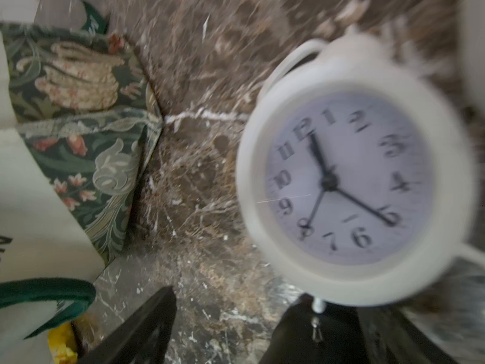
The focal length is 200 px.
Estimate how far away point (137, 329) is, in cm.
6.9
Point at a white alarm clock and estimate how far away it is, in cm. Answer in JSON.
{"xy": [356, 171], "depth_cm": 7.7}
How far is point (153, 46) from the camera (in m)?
0.197
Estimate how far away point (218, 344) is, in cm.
18.7
